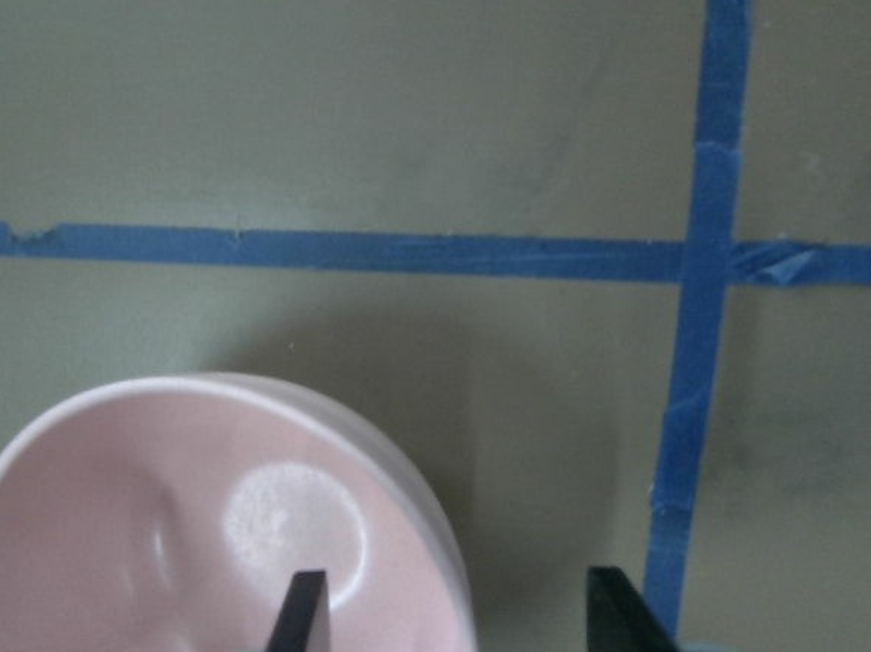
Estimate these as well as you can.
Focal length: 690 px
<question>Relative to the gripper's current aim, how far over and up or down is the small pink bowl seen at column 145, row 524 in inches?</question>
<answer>left by 3.4 / up by 0.3</answer>
